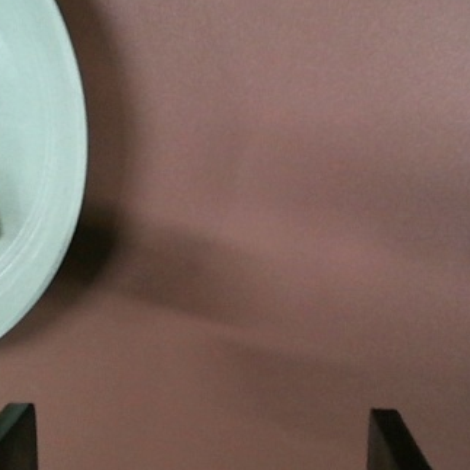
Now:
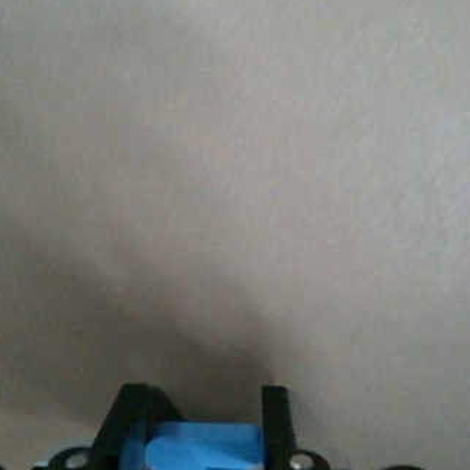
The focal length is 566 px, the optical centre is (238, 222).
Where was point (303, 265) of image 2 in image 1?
out of view
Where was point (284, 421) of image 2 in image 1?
on the gripper
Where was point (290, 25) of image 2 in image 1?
out of view
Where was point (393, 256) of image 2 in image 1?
out of view
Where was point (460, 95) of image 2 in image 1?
out of view
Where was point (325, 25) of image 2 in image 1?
out of view
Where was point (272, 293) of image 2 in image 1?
out of view
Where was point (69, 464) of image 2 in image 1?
on the gripper
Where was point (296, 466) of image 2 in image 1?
on the gripper
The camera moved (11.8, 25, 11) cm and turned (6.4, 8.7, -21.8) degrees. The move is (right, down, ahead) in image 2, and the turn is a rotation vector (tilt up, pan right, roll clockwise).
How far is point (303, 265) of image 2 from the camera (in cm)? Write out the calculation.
In image 1: out of view, so can't triangulate
Depth by eye ~ 15.3 cm
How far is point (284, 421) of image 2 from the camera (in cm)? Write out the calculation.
In image 1: it moves with the camera, so can't triangulate
Depth by eye ~ 13.9 cm
